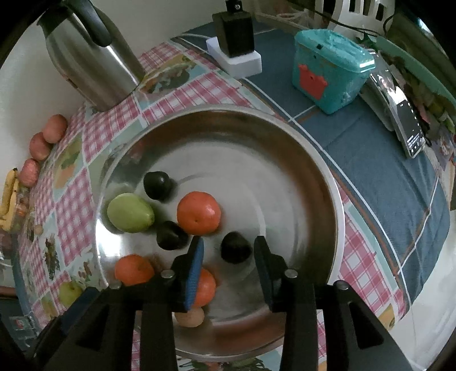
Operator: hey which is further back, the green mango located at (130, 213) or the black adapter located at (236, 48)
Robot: The farther one is the black adapter.
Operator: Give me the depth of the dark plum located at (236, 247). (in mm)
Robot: Around 132 millimetres.
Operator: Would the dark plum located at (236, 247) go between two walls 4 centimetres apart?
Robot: yes
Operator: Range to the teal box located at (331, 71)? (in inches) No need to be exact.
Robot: I'd estimate 5 inches.
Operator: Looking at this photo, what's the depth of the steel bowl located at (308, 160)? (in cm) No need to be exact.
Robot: 13 centimetres.
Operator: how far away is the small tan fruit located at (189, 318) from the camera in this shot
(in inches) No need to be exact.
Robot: Looks like 5 inches.
